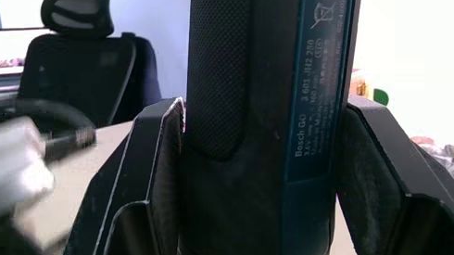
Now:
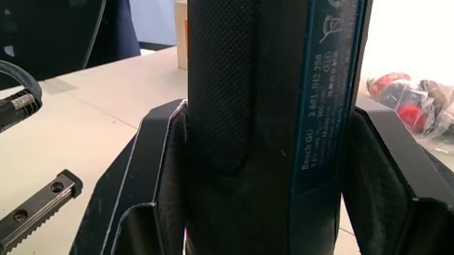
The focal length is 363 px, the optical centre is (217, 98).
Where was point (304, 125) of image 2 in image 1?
moved
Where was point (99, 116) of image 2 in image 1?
hidden
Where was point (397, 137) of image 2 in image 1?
on the gripper
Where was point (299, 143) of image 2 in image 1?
moved
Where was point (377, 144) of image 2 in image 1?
on the gripper
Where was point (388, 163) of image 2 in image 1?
on the gripper
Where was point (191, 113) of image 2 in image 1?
on the gripper
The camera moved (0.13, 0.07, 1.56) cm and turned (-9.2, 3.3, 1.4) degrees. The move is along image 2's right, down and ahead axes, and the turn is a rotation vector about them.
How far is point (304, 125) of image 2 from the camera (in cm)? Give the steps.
In image 1: it moved, so can't triangulate
Depth ~ 6.7 cm
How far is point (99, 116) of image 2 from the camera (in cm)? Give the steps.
In image 1: hidden, so can't triangulate
Depth ~ 51.8 cm
